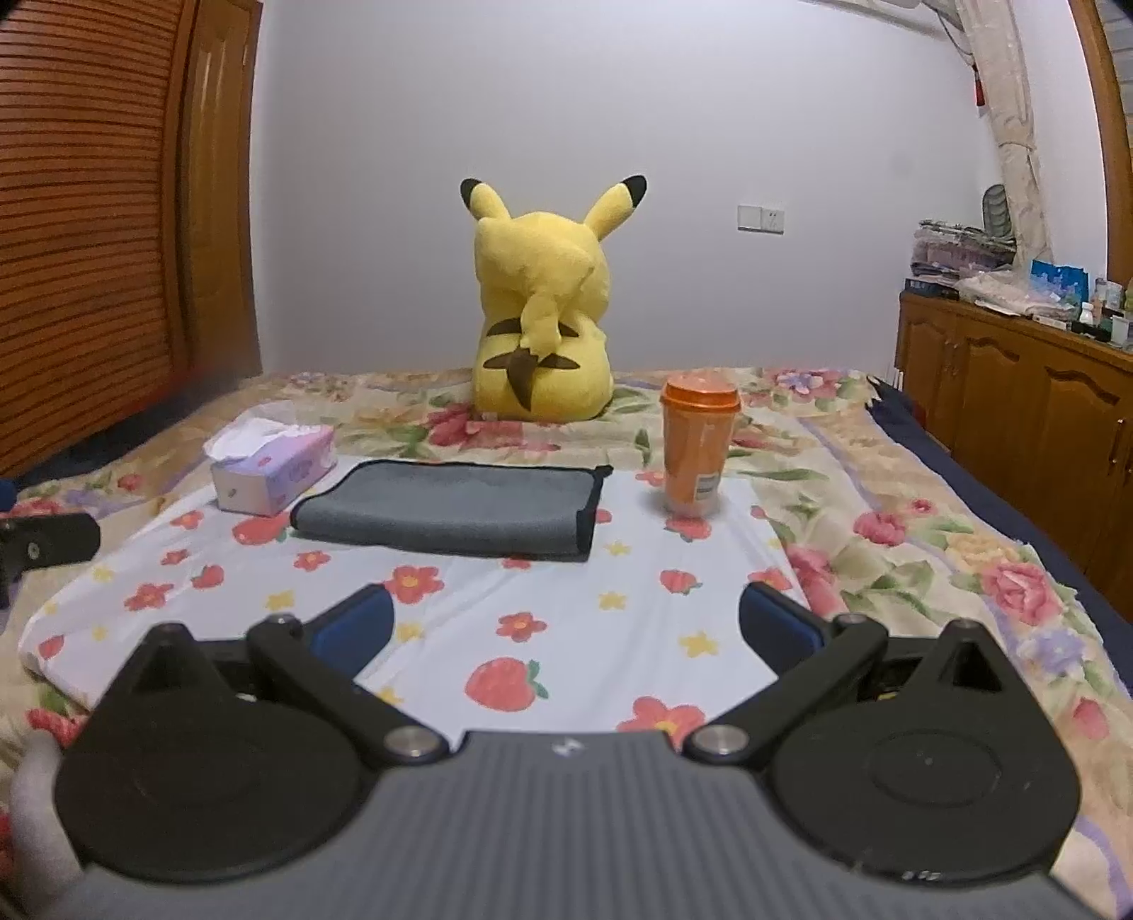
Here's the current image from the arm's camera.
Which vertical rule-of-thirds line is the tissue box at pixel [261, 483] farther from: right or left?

right

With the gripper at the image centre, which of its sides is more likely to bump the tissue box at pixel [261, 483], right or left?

left

